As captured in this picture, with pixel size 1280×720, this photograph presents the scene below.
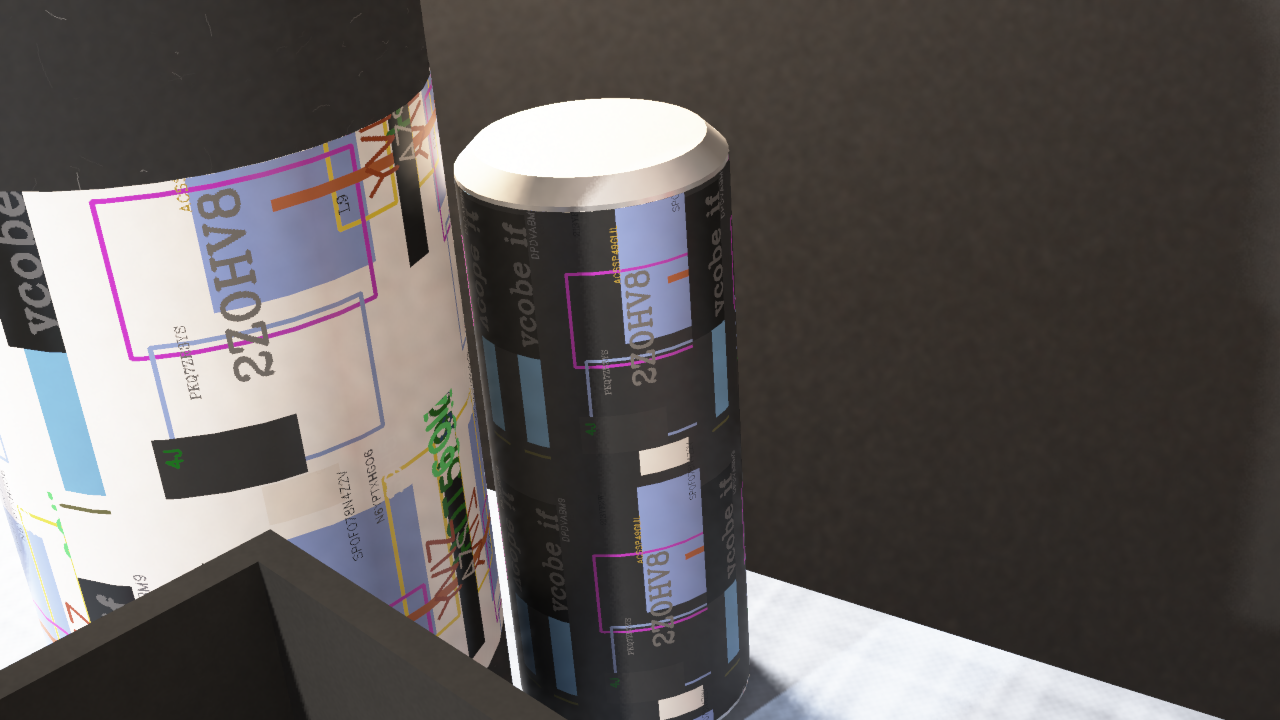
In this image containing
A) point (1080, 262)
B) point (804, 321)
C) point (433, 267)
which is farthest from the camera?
point (804, 321)

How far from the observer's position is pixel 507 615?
0.37 m

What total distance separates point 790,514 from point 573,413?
334 mm

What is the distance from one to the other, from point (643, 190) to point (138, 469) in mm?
97

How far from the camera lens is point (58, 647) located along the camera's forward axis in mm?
174

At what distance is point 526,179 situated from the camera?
26.5 centimetres

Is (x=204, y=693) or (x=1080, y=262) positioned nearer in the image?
(x=204, y=693)

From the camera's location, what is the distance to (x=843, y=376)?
0.56 meters

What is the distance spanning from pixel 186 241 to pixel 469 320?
441 mm

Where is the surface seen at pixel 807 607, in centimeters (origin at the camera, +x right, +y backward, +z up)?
(4.1, -36.5, -6.1)

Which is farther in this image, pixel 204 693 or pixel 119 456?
pixel 119 456

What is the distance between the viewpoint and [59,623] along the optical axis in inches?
10.23

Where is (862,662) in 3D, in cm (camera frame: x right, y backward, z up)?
(5.2, -34.6, -7.1)

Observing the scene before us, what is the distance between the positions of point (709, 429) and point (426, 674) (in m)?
0.13

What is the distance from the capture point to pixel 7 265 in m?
0.22

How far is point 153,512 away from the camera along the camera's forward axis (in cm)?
23.7

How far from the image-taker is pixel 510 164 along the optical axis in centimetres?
27.1

